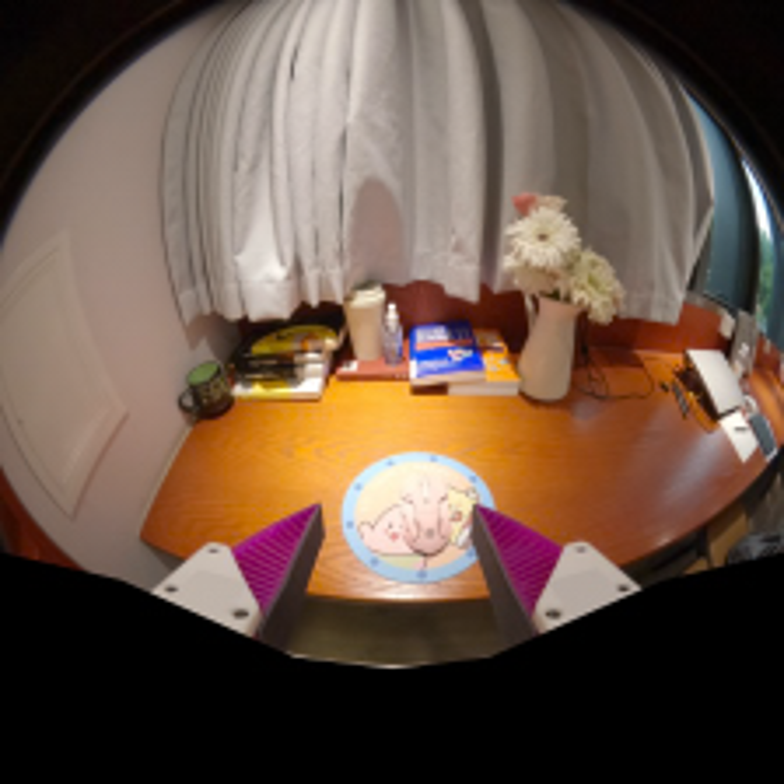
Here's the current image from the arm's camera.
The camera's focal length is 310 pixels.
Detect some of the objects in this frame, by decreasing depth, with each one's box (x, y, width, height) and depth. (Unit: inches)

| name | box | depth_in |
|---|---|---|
| orange book | [336, 340, 74, 42] | 25.9 |
| black cable | [574, 322, 80, 80] | 25.7 |
| blue book | [410, 322, 76, 63] | 25.1 |
| clear plastic bottle | [382, 301, 20, 63] | 23.8 |
| beige cup | [343, 284, 42, 76] | 22.9 |
| orange book | [448, 329, 70, 67] | 22.9 |
| dark green mug | [178, 360, 56, 60] | 21.5 |
| white flower vase | [518, 298, 63, 104] | 21.3 |
| white flower | [511, 266, 45, 28] | 17.1 |
| round blue placemat | [343, 452, 151, 132] | 16.4 |
| pink flower | [511, 192, 28, 25] | 15.4 |
| white flower | [570, 248, 53, 78] | 15.3 |
| white flower | [508, 206, 73, 67] | 14.9 |

